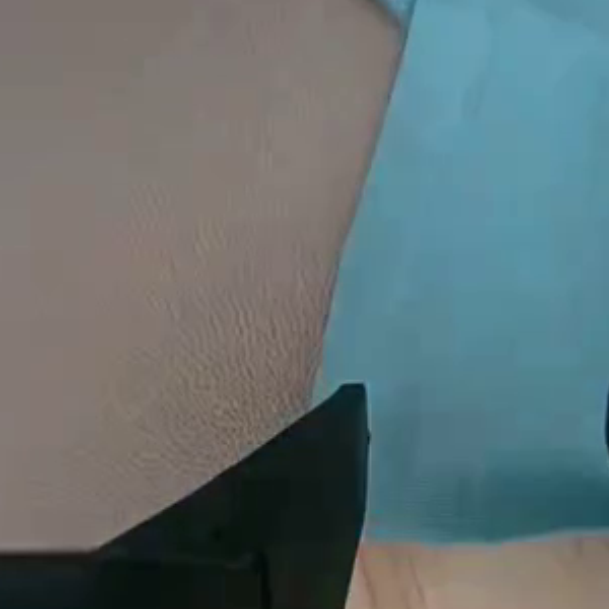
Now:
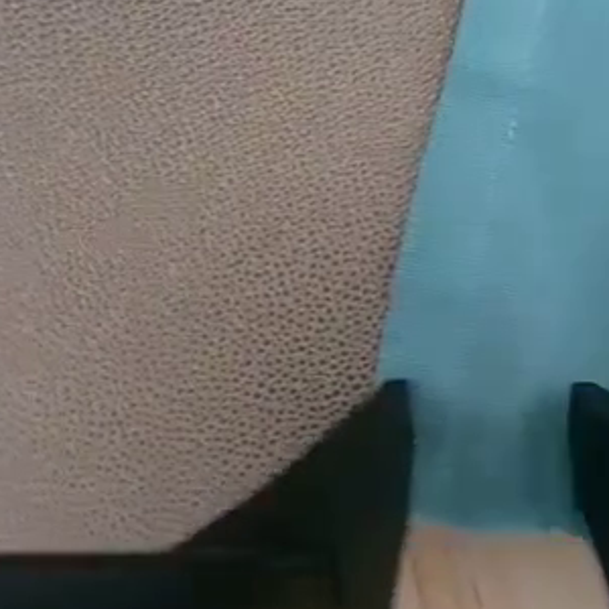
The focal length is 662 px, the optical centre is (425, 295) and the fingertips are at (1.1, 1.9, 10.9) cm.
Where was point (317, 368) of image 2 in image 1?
[262, 391]
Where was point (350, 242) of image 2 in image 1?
[290, 277]
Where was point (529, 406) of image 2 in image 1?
[456, 421]
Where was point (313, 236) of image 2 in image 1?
[261, 275]
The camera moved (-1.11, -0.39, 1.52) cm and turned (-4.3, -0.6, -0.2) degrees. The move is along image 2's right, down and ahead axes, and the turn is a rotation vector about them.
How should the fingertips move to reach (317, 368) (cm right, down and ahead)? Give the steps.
Match in image 1: (262, 391)
Lens distortion: small
With the camera's turn undone = (262, 391) rotated by (4.3, 0.6, 0.2) degrees = (270, 340)
Disparity in x = 270 − 317 = -47 px
Pixels from centre = 270 − 425 = -155 px
Depth = (focal length × move right − pixels from centre × move ahead) / disparity = (662 × (-1.11) − (-155) × 1.52) / (-47) = (-734.82 − (-235.6)) / (-47) = -499.22 / (-47) = 10.6 cm
Right of the camera = (x − centre x) × depth / focal length = (317 − 425) × 10.6 / 662 = -1.7 cm
Down from the camera = (y − centre y) × depth / focal length = (368 − 295) × 10.6 / 662 = 1.2 cm
Offset = (right, down, depth) − fingertips = (-1.7, 1.2, 10.6) − (1.1, 1.9, 10.9) = (-2.8, -0.7, -0.3) cm
Would the fingertips close on that exact spot? maybe
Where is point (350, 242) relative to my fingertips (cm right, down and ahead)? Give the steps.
Match in image 1: (290, 277)
Lens distortion: small
With the camera's turn undone = (290, 277) rotated by (4.3, 0.6, 0.2) degrees = (297, 227)
Disparity in x = 297 − 350 = -53 px
Pixels from centre = 297 − 425 = -128 px
Depth = (focal length × move right − pixels from centre × move ahead) / disparity = (662 × (-1.11) − (-128) × 1.52) / (-53) = (-734.82 − (-194.56)) / (-53) = -540.26 / (-53) = 10.2 cm
Right of the camera = (x − centre x) × depth / focal length = (350 − 425) × 10.2 / 662 = -1.2 cm
Down from the camera = (y − centre y) × depth / focal length = (242 − 295) × 10.2 / 662 = -0.8 cm
Offset = (right, down, depth) − fingertips = (-1.2, -0.8, 10.2) − (1.1, 1.9, 10.9) = (-2.3, -2.7, -0.7) cm
Would the fingertips close on that exact spot? no
